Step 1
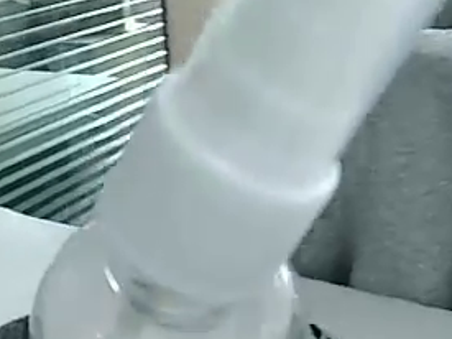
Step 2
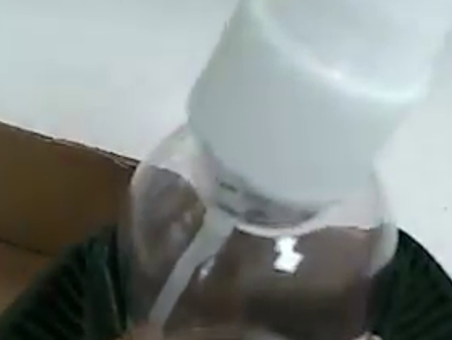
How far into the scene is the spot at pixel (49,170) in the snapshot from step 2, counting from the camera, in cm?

16.4

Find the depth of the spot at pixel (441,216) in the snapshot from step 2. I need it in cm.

21.0

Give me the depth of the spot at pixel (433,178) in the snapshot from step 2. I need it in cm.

21.8

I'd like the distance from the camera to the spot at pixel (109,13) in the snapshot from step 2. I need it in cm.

25.4

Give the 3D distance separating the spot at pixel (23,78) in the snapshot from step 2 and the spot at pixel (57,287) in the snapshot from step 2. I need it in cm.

13.4

